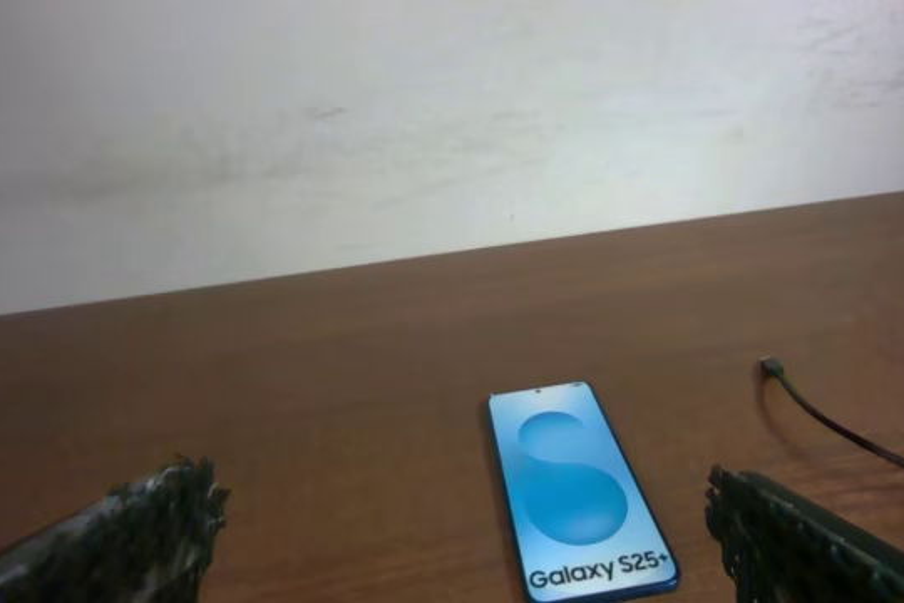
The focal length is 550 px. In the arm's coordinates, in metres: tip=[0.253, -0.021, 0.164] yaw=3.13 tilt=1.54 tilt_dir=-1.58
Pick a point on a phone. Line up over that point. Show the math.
Phone: at (593, 546)
Where the gripper would land: below the image
Gap right in the image: about 0.043 m
Gap up in the image: about 0.117 m
Image right, in the arm's axes = (cos(yaw), sin(yaw)) = (cos(3.13), sin(3.13)) = (-1.000, 0.012)
Image up, in the arm's axes = (-sin(yaw), cos(yaw)) = (-0.012, -1.000)
Move = gap right * image right + gap up * image up = 0.043 * (-1.000, 0.012) + 0.117 * (-0.012, -1.000) = (-0.044, -0.116) m
Target = tip + move = (0.253, -0.021) + (-0.044, -0.116) = (0.209, -0.137) m
Length of the move = sqrt((-0.044)^2 + (-0.116)^2) = 0.124 m
Lined up already (within 0.02 m)? 0.124 >= 0.02, so no
